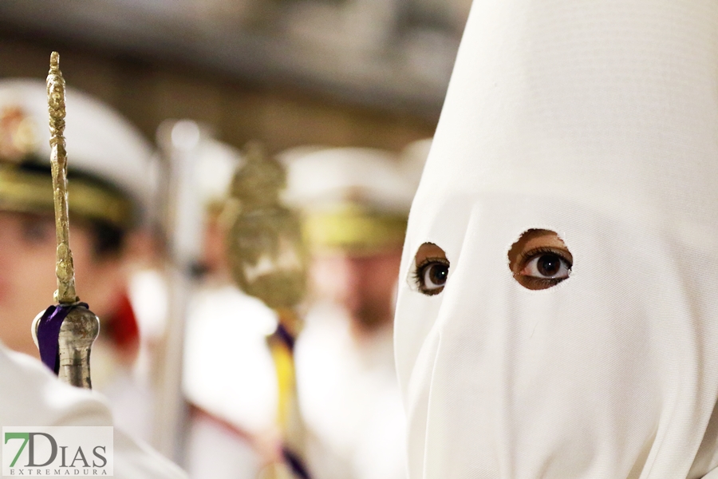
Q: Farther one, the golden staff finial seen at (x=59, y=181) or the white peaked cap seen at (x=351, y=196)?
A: the white peaked cap
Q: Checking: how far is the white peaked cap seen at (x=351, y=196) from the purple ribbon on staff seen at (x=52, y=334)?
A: 61.0 inches
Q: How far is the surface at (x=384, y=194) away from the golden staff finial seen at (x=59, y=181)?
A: 61.8 inches
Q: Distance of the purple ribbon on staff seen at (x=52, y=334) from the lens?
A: 36.7 inches
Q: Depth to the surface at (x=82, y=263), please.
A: 75.6 inches
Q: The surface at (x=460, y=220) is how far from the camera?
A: 40.7 inches
